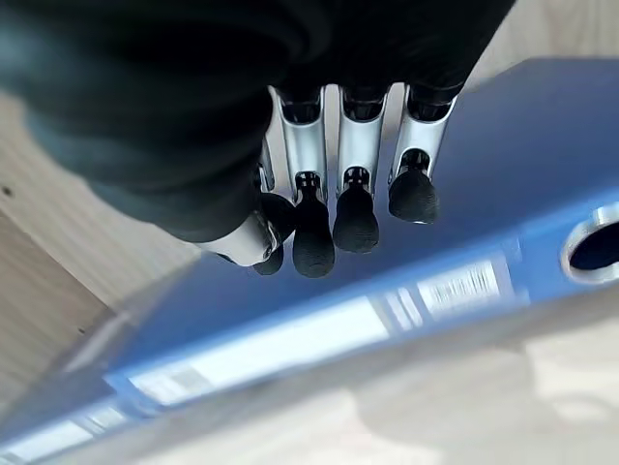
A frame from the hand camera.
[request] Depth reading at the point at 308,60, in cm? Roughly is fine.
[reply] 7 cm
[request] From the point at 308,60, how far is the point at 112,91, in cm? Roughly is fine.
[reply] 4 cm
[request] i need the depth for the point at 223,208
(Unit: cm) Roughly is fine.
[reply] 7 cm
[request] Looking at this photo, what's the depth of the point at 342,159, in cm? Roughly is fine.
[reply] 12 cm
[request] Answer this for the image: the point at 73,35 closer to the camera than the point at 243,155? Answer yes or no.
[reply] yes
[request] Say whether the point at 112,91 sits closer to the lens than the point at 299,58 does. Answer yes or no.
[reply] yes
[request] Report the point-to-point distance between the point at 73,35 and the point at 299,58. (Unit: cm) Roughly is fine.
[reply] 4 cm
